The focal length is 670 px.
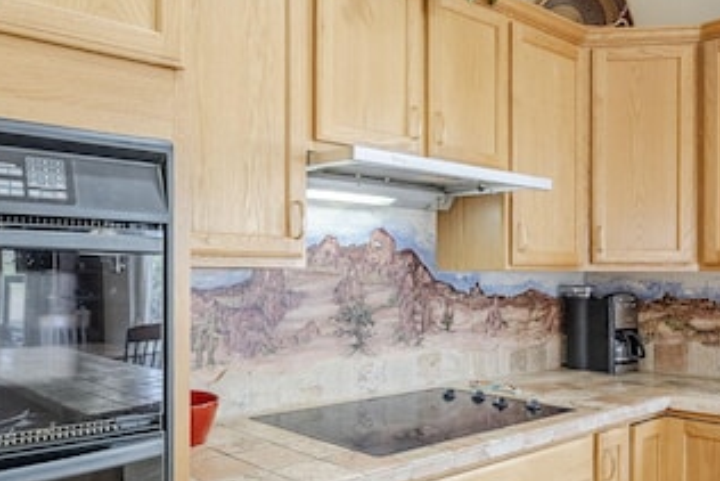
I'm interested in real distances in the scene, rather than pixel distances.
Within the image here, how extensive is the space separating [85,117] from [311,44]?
878 millimetres

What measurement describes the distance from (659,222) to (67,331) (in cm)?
252

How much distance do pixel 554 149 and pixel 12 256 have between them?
86.3 inches

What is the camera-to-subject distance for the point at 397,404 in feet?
7.56

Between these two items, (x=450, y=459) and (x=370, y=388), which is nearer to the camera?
(x=450, y=459)

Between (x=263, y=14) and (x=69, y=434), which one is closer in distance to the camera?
(x=69, y=434)

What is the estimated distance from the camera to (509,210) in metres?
2.53

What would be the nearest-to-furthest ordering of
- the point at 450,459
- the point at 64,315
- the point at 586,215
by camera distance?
the point at 64,315, the point at 450,459, the point at 586,215

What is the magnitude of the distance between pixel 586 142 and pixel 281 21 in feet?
5.16

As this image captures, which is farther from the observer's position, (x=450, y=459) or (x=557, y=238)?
(x=557, y=238)

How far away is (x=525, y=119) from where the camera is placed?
2566 millimetres

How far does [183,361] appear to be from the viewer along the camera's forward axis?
46.5 inches

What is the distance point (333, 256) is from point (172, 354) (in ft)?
3.98

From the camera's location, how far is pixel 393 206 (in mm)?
2543

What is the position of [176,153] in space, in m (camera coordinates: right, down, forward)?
(-0.34, -0.16, 1.20)

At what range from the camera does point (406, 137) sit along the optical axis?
2.09 meters

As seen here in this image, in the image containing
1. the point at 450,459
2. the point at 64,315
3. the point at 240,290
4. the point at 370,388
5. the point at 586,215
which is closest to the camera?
the point at 64,315

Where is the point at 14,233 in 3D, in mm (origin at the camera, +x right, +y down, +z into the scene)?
(-530, -11, 959)

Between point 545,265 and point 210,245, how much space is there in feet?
4.97

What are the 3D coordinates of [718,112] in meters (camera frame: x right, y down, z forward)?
(1.39, -0.50, 2.93)

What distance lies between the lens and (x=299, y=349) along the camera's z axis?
2.21m

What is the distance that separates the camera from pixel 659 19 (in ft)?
11.2

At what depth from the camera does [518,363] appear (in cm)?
306
